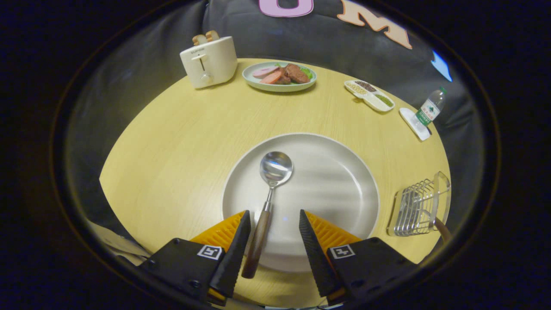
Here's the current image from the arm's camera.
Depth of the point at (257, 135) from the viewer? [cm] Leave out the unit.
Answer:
25.5
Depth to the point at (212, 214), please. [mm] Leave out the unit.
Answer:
182
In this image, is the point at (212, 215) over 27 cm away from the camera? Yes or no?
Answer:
No.
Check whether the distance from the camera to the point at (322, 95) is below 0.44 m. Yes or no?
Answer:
Yes.
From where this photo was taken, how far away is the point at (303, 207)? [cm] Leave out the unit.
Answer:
18.5
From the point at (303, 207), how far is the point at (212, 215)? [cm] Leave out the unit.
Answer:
13.6
